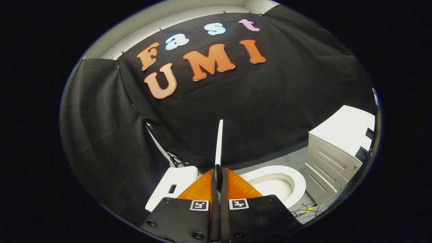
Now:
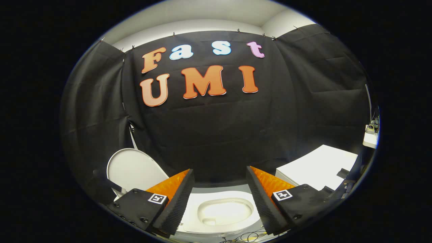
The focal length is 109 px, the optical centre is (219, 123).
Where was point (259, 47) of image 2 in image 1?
[251, 23]
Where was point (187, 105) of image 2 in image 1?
[199, 86]
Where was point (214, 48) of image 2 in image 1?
[208, 31]
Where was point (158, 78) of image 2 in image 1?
[161, 70]
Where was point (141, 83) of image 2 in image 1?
[145, 80]
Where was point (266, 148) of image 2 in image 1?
[289, 117]
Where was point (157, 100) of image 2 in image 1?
[167, 90]
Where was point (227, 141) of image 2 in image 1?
[250, 115]
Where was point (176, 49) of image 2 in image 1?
[169, 40]
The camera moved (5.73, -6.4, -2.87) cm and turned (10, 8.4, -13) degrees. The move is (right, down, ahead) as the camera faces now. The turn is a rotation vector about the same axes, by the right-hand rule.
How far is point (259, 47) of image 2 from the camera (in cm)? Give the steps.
In image 1: (251, 23)
Lens distortion: too large to triangulate
Depth: about 88.6 cm
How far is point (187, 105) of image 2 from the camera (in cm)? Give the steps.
In image 1: (199, 86)
Lens distortion: too large to triangulate
Depth: about 99.7 cm
